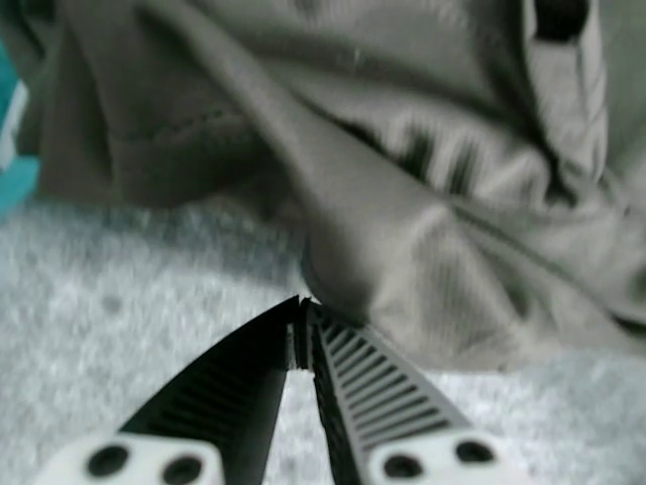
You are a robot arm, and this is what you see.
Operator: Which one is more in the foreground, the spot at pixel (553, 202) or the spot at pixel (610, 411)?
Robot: The spot at pixel (553, 202).
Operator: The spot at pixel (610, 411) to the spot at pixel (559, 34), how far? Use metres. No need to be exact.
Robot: Around 0.11 m.
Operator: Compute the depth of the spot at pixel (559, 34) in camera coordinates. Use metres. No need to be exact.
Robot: Around 0.11 m.
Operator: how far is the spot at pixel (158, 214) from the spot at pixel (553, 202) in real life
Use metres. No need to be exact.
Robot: Around 0.11 m.
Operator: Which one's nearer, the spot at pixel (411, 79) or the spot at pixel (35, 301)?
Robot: The spot at pixel (411, 79).
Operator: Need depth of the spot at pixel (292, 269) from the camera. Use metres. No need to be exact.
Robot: Around 0.13 m.
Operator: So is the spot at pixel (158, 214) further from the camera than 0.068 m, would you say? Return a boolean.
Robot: True
